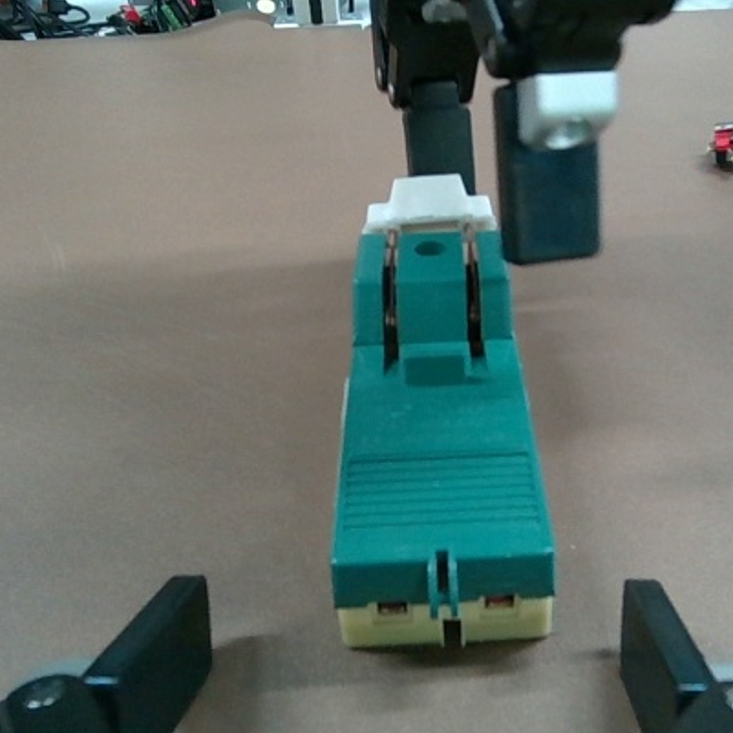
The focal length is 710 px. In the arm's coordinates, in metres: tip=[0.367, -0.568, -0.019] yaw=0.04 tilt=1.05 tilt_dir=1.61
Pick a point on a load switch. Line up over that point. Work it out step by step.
Load switch: pixel (439, 439)
Where the gripper would land: (414, 623)
Error right in the picture ≈ 0.007 m
Error up in the picture ≈ 0.020 m
Picture right, in the arm's axes = (cos(yaw), sin(yaw)) = (cos(0.04), sin(0.04)) = (0.999, 0.040)
Picture up, in the arm's axes = (-sin(yaw), cos(yaw)) = (-0.040, 0.999)
Move = error right × picture right + error up × picture up = 0.007 × (0.999, 0.040) + 0.020 × (-0.040, 0.999) = (0.006, 0.020) m
New position = tip + move = (0.367, -0.568) + (0.006, 0.020) = (0.373, -0.548) m
Length of the move = √(0.006² + 0.020²) = 0.021 m
Lined up already (within 0.02 m)? 0.021 ≥ 0.02, so no
